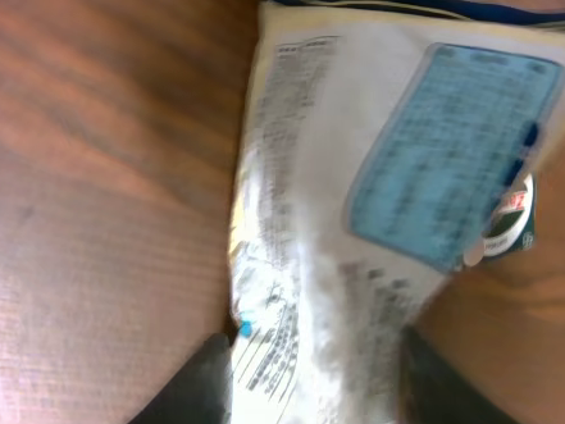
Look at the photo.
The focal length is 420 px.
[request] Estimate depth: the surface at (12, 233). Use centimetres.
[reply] 15.3 cm
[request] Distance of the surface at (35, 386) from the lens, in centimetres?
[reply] 16.5 cm
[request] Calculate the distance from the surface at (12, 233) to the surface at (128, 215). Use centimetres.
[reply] 4.0 cm
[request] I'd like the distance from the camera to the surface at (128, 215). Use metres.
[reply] 0.168 m
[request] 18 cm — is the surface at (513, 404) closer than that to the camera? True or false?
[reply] false
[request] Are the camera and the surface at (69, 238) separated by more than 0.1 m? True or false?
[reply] true
